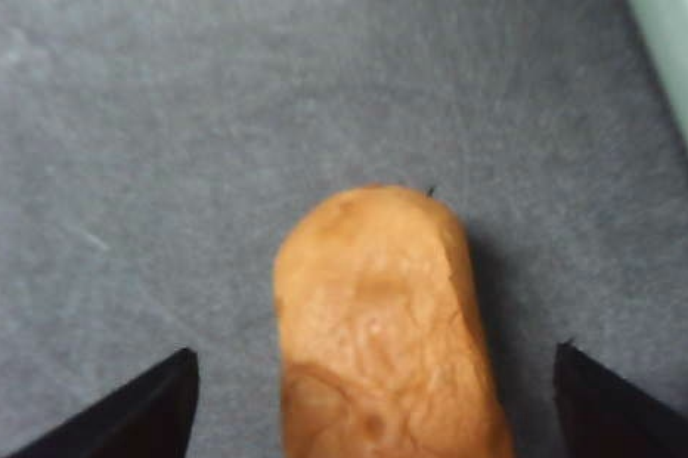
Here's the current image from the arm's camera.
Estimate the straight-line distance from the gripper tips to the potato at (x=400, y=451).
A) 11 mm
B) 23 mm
B)
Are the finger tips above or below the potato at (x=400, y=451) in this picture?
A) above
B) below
A)
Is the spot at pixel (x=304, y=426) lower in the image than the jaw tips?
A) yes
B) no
A)
